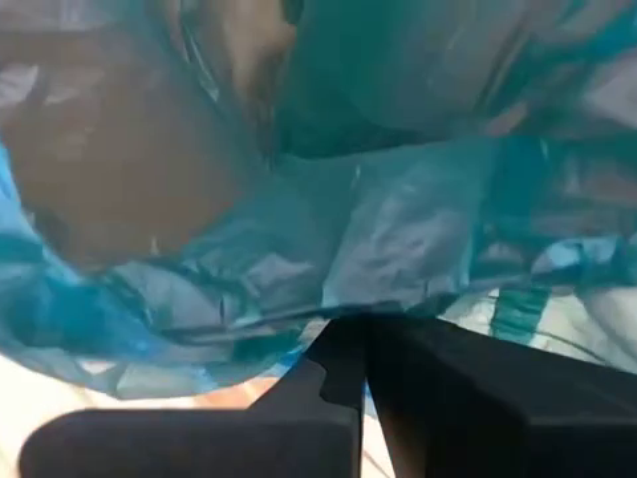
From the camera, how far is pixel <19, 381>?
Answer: It's 0.295 m away.
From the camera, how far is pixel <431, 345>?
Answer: It's 0.068 m away.
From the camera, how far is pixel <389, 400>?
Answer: It's 0.083 m away.
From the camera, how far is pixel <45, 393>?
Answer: It's 0.295 m away.
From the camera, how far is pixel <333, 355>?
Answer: It's 0.074 m away.
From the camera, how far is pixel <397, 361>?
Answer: It's 0.078 m away.
